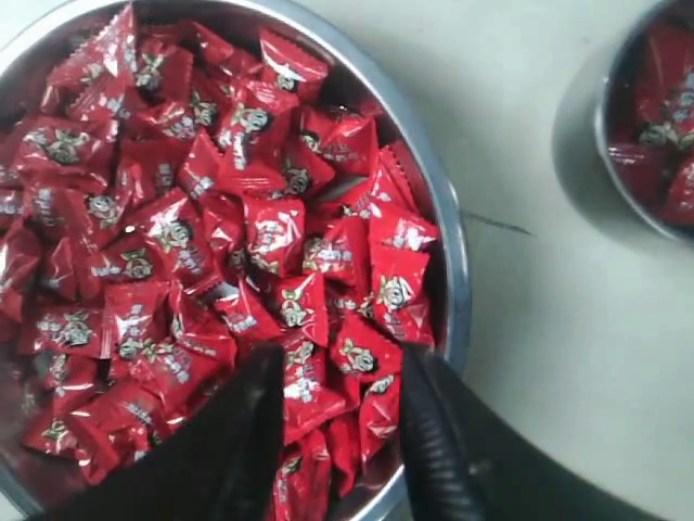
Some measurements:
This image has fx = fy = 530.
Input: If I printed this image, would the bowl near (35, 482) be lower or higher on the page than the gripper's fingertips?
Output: The bowl near (35, 482) is lower in the image.
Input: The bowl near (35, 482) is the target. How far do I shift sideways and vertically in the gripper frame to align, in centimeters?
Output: Move the gripper 13.1 centimeters to the left and 10.5 centimeters down.
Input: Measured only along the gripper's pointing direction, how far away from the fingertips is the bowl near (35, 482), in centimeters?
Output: 7.8 centimeters or so.
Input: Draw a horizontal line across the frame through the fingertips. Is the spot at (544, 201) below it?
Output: No.
